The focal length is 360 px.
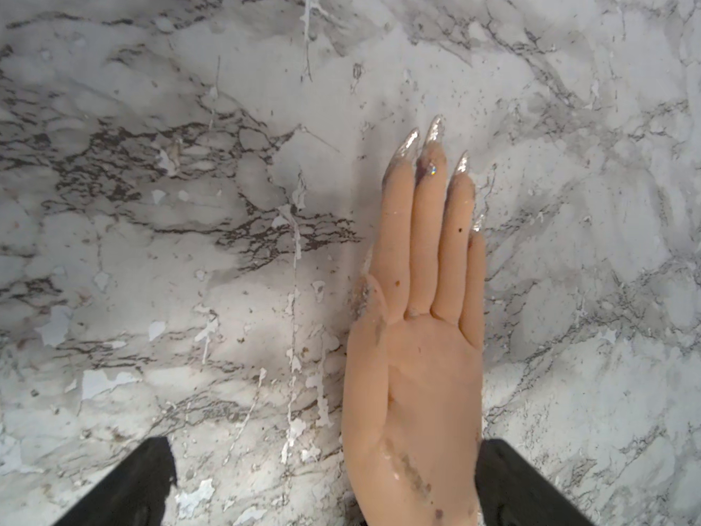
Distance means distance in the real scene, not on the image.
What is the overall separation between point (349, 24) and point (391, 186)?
76 millimetres

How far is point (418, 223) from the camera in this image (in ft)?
0.566

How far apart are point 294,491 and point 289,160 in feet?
0.480

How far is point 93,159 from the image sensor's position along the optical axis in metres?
0.116

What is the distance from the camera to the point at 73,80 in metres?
0.111

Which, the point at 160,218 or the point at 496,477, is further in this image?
the point at 160,218

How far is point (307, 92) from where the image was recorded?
158 millimetres

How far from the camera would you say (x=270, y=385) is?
161 mm

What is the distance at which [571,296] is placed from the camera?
11.52 inches

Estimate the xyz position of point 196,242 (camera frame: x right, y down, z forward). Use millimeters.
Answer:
(-62, -8, 138)

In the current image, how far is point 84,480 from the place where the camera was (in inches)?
4.90

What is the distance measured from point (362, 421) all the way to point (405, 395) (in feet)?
0.076

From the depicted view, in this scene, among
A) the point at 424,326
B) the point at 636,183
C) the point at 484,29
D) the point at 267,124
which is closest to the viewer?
the point at 267,124

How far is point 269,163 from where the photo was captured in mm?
151

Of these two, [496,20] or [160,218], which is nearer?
[160,218]

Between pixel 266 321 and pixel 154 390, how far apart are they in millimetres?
50

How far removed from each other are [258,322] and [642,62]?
384 millimetres

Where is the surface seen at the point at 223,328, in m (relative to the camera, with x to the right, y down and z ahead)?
(-0.054, 0.026, 0.147)

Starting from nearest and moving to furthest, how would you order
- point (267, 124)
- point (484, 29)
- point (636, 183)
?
1. point (267, 124)
2. point (484, 29)
3. point (636, 183)

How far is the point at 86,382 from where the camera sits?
122 millimetres

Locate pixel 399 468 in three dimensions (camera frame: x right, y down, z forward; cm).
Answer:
(1.9, 7.6, 14.7)

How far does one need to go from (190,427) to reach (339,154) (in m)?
0.130

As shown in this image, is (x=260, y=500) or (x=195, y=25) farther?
(x=260, y=500)
